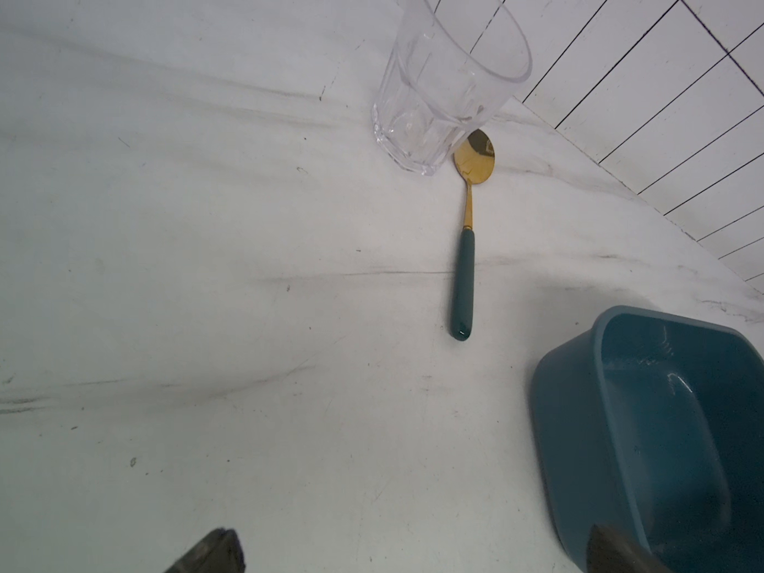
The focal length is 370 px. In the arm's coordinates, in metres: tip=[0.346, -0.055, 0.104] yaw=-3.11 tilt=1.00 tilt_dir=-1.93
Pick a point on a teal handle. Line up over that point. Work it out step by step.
Teal handle: at (464, 265)
Where the gripper would land: (301, 528)
Offset right in the picture ~ 0.095 m
Offset up in the picture ~ 0.153 m
Picture right, in the arm's axes = (cos(yaw), sin(yaw)) = (cos(-3.11), sin(-3.11)) = (-1.000, -0.032)
Picture up, in the arm's axes = (-sin(yaw), cos(yaw)) = (0.032, -1.000)
Move = offset right * picture right + offset up * picture up = 0.095 * (-1.000, -0.032) + 0.153 * (0.032, -1.000) = (-0.090, -0.156) m
Target = tip + move = (0.346, -0.055) + (-0.090, -0.156) = (0.256, -0.211) m
Distance to move = sqrt((-0.090)**2 + (-0.156)**2) = 0.180 m
Lined up to begin with (within 0.02 m)? 0.180 >= 0.02, so no
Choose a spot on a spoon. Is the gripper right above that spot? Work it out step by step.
Spoon: at (475, 154)
Where the gripper would land: (301, 528)
Offset right in the picture ~ 0.108 m
Offset up in the picture ~ 0.251 m
Picture right, in the arm's axes = (cos(yaw), sin(yaw)) = (cos(-3.11), sin(-3.11)) = (-1.000, -0.032)
Picture up, in the arm's axes = (-sin(yaw), cos(yaw)) = (0.032, -1.000)
Move = offset right * picture right + offset up * picture up = 0.108 * (-1.000, -0.032) + 0.251 * (0.032, -1.000) = (-0.100, -0.254) m
Target = tip + move = (0.346, -0.055) + (-0.100, -0.254) = (0.246, -0.309) m
Distance to move = sqrt((-0.100)**2 + (-0.254)**2) = 0.273 m
Lined up (within 0.02 m)? 0.273 >= 0.02, so no
